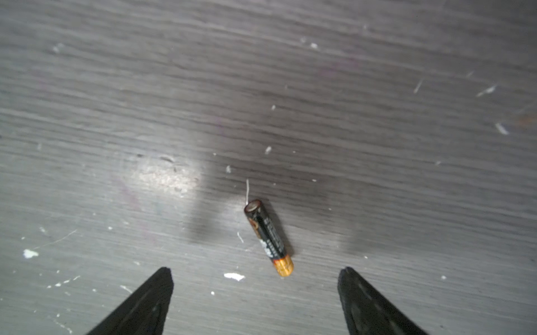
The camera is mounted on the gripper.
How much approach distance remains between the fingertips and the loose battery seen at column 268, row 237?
0.8 cm
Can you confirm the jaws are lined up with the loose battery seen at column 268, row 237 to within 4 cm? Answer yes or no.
Yes
